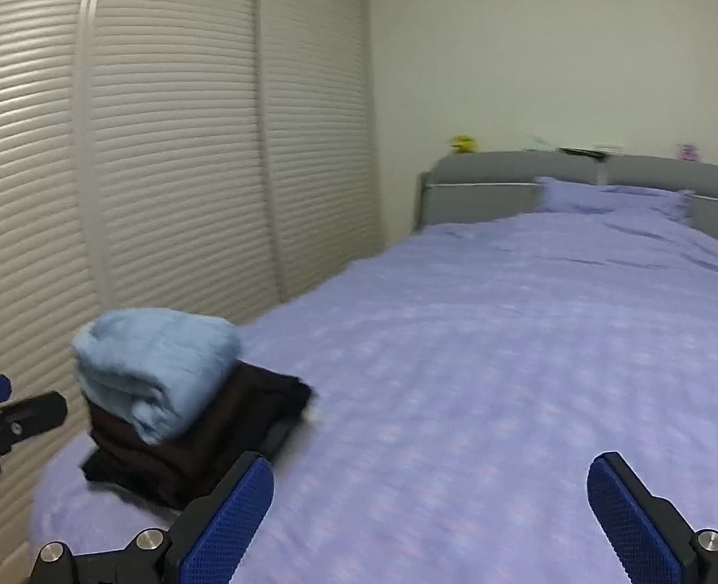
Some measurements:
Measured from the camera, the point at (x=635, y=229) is 123.4 cm away.
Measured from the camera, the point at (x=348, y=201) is 235.2 cm away.
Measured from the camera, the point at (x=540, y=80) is 182.5 cm away.
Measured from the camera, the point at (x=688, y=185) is 132.8 cm away.
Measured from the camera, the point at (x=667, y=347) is 59.1 cm away.
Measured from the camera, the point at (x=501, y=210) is 180.4 cm away.
